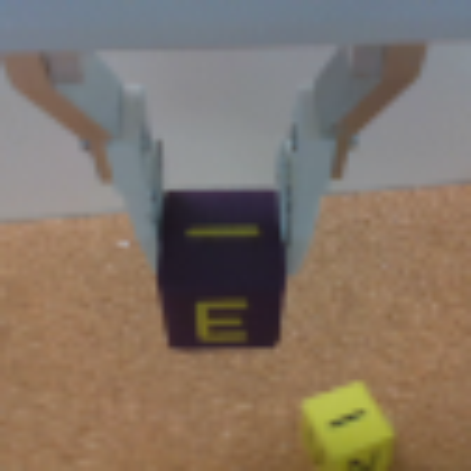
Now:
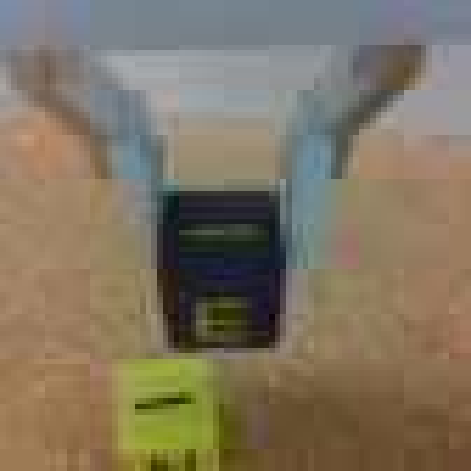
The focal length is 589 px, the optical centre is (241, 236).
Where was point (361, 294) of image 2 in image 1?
[431, 316]
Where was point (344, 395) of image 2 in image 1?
[450, 391]
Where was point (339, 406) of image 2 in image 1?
[449, 400]
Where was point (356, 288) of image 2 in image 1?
[425, 312]
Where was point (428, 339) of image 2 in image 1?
out of view
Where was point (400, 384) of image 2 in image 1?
out of view
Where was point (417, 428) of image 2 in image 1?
out of view
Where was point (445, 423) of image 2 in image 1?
out of view
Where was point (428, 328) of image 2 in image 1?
out of view
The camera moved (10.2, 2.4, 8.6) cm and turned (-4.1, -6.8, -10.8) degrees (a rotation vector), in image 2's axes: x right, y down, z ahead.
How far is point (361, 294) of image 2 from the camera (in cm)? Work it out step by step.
In image 1: (431, 316)
Lens distortion: small
With the camera's turn undone = (431, 316) rotated by (4.1, 6.8, 10.8) degrees = (494, 318)
Parallax in x = 494 − 361 = 133 px
Pixels from centre = 494 − 241 = 253 px
Depth = (focal length × move right − pixels from centre × move ahead) ÷ parallax = (589 × 10.2 − 253 × 8.6) ÷ 133 = (6007.8 − 2175.8) ÷ 133 = 3832 ÷ 133 = 28.8 cm
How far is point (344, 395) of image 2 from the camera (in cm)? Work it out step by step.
In image 1: (450, 391)
Lens distortion: small
With the camera's turn undone = (450, 391) rotated by (4.1, 6.8, 10.8) degrees = (497, 397)
Parallax in x = 497 − 344 = 153 px
Pixels from centre = 497 − 241 = 256 px
Depth = (focal length × move right − pixels from centre × move ahead) ÷ parallax = (589 × 10.2 − 256 × 8.6) ÷ 153 = (6007.8 − 2201.6) ÷ 153 = 3806.2 ÷ 153 = 24.9 cm
